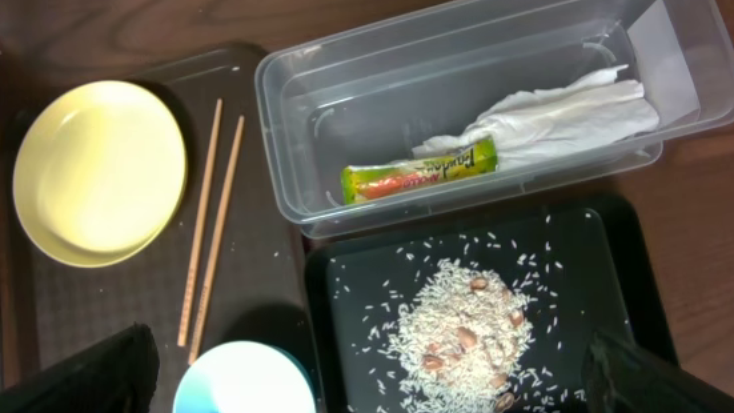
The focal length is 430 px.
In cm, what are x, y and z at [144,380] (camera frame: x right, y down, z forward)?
(-4.7, 3.7, 9.1)

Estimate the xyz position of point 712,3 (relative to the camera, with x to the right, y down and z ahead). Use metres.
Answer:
(0.229, -0.135, 0.286)

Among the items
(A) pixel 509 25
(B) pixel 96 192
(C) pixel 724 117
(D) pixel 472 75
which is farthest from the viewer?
(B) pixel 96 192

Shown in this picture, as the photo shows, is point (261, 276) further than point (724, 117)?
Yes

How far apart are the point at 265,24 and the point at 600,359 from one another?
43.9 centimetres

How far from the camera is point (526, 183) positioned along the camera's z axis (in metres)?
0.38

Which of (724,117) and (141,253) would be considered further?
(141,253)

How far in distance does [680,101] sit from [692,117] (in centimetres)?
2.3

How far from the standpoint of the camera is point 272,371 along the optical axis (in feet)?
1.25

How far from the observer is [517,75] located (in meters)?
0.39

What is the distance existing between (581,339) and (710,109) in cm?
19.6

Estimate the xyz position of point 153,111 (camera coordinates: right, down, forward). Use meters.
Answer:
(-0.215, -0.096, 0.432)

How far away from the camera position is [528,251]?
37.4 centimetres

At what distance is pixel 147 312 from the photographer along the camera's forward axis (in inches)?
16.19

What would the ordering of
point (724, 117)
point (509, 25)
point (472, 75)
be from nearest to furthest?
point (724, 117) < point (509, 25) < point (472, 75)

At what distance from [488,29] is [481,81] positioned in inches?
2.17

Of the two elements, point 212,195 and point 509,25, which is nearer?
point 509,25

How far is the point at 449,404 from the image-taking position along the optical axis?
36.3 centimetres

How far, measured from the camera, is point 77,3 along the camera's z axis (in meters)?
0.47

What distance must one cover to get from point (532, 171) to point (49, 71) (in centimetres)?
50.6

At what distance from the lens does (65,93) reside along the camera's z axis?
43.7cm

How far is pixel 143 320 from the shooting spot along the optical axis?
41.1 centimetres

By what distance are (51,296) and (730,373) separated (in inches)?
24.12
